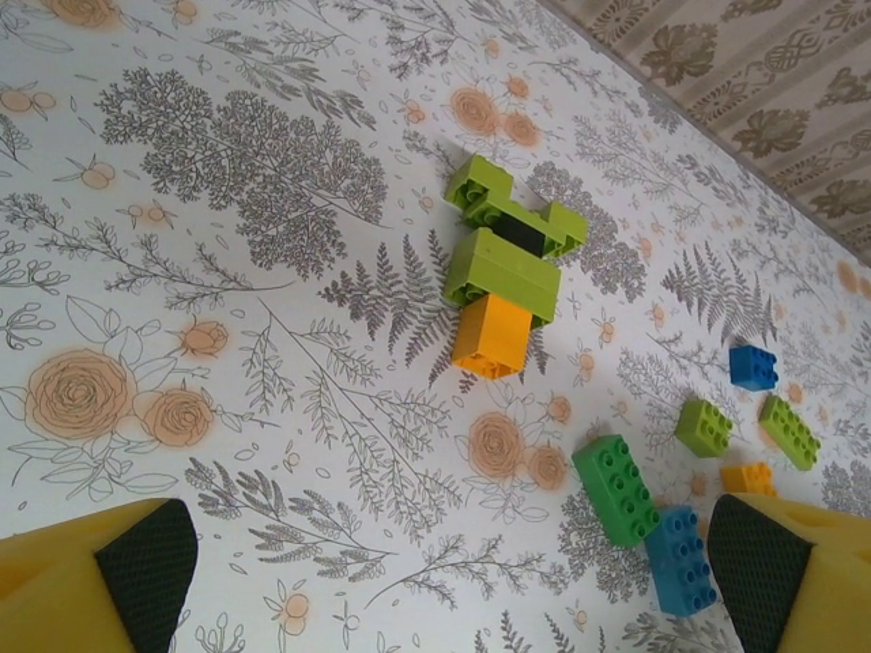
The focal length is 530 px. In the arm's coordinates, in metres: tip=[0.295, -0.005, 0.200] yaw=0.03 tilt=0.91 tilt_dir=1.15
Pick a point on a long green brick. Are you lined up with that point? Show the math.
Long green brick: pixel (615, 489)
Going straight down, the gripper lands at: (255, 516)
Gap right in the picture ~ 0.211 m
Gap up in the picture ~ 0.014 m
Picture right, in the arm's axes = (cos(yaw), sin(yaw)) = (cos(0.03), sin(0.03)) = (1.000, 0.030)
Picture up, in the arm's axes = (-sin(yaw), cos(yaw)) = (-0.030, 1.000)
Move = gap right * picture right + gap up * picture up = 0.211 * (1.000, 0.030) + 0.014 * (-0.030, 1.000) = (0.211, 0.020) m
Goal = tip + move = (0.295, -0.005) + (0.211, 0.020) = (0.506, 0.015) m
Distance to move = sqrt(0.211**2 + 0.020**2) = 0.212 m
Lined up (within 0.02 m)? 0.212 >= 0.02, so no
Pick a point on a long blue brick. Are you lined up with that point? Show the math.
Long blue brick: pixel (678, 558)
Going straight down, the gripper lands at: (255, 516)
Gap right in the picture ~ 0.264 m
Gap up in the picture ~ -0.030 m
Picture right, in the arm's axes = (cos(yaw), sin(yaw)) = (cos(0.03), sin(0.03)) = (1.000, 0.030)
Picture up, in the arm's axes = (-sin(yaw), cos(yaw)) = (-0.030, 1.000)
Move = gap right * picture right + gap up * picture up = 0.264 * (1.000, 0.030) + (-0.030) * (-0.030, 1.000) = (0.265, -0.022) m
Goal = tip + move = (0.295, -0.005) + (0.265, -0.022) = (0.560, -0.027) m
Distance to move = sqrt(0.265**2 + (-0.022)**2) = 0.266 m
Lined up (within 0.02 m)? 0.266 >= 0.02, so no
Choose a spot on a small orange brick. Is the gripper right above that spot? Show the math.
Small orange brick: pixel (491, 335)
Going straight down, the gripper lands at: (255, 516)
Gap right in the picture ~ 0.115 m
Gap up in the picture ~ 0.097 m
Picture right, in the arm's axes = (cos(yaw), sin(yaw)) = (cos(0.03), sin(0.03)) = (1.000, 0.030)
Picture up, in the arm's axes = (-sin(yaw), cos(yaw)) = (-0.030, 1.000)
Move = gap right * picture right + gap up * picture up = 0.115 * (1.000, 0.030) + 0.097 * (-0.030, 1.000) = (0.112, 0.100) m
Goal = tip + move = (0.295, -0.005) + (0.112, 0.100) = (0.407, 0.095) m
Distance to move = sqrt(0.112**2 + 0.100**2) = 0.150 m
Lined up (within 0.02 m)? 0.150 >= 0.02, so no
